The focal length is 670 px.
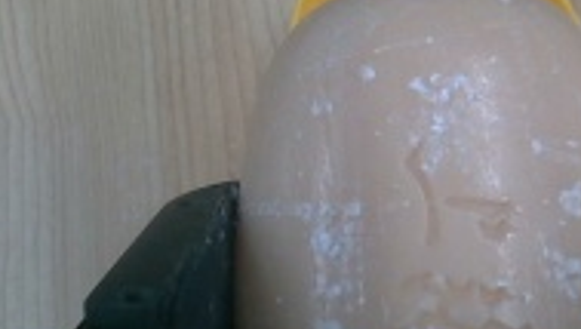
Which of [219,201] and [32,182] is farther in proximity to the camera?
[32,182]

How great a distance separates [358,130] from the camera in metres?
0.075

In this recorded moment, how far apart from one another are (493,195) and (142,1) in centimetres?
17.9

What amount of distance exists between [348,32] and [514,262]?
3.4cm

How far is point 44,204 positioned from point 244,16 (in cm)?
8.3

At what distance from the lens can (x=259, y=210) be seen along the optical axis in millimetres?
80

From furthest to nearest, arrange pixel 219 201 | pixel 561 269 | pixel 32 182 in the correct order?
pixel 32 182
pixel 219 201
pixel 561 269

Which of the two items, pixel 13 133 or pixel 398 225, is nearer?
pixel 398 225

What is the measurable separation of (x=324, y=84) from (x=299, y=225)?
0.017 m

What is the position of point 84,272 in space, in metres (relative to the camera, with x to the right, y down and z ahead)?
(-0.057, 0.031, 0.198)

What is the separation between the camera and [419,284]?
2.66 inches

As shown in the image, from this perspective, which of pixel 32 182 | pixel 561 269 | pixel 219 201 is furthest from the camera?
pixel 32 182

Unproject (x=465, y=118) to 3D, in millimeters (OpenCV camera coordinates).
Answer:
(19, -5, 72)

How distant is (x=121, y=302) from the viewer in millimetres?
68

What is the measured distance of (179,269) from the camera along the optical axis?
0.072m

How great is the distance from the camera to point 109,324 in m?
0.068

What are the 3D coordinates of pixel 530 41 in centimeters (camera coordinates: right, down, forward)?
(2.9, -1.5, 7.7)

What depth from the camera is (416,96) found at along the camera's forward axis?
0.243ft

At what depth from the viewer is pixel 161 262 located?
0.075 m

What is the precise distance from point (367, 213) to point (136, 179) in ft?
0.473

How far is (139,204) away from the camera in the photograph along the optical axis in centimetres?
20.3

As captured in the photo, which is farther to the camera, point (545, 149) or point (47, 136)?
point (47, 136)
